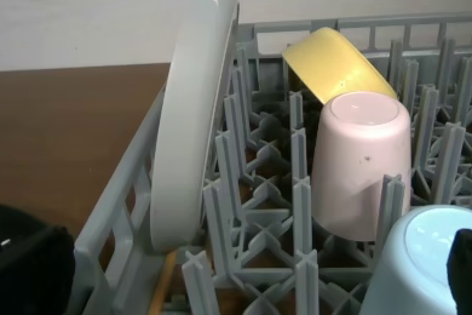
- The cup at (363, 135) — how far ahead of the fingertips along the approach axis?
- 0.144 meters
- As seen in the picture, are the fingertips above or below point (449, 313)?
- above
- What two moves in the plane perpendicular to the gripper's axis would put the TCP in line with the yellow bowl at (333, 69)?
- right 0.056 meters, down 0.032 meters
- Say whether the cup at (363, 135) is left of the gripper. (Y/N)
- N
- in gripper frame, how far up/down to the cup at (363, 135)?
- down 0.049 meters
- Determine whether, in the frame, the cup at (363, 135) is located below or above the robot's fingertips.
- above
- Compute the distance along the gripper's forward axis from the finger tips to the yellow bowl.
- 0.219 meters
